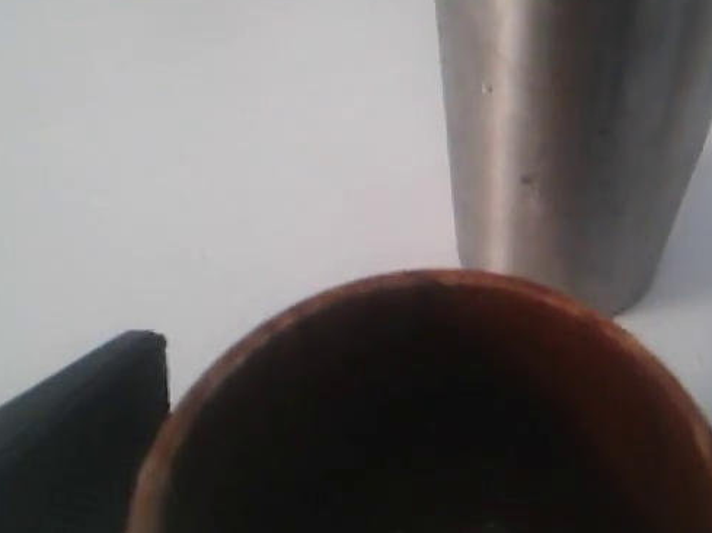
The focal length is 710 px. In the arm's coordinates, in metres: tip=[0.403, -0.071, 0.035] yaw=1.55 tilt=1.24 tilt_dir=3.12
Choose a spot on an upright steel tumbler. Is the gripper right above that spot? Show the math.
Upright steel tumbler: pixel (594, 80)
Spot straight below the gripper: (443, 371)
Gap right in the image ≈ 0.030 m
Gap up in the image ≈ 0.054 m
Image right, in the arm's axes = (cos(yaw), sin(yaw)) = (cos(1.55), sin(1.55)) = (0.021, 1.000)
Image up, in the arm's axes = (-sin(yaw), cos(yaw)) = (-1.000, 0.021)
Move = gap right × image right + gap up × image up = 0.030 × (0.021, 1.000) + 0.054 × (-1.000, 0.021) = (-0.053, 0.031) m
Goal = tip + move = (0.403, -0.071) + (-0.053, 0.031) = (0.350, -0.040) m
Length of the move = √((-0.053)² + 0.031²) = 0.061 m
Lined up (within 0.02 m)? 0.061 ≥ 0.02, so no
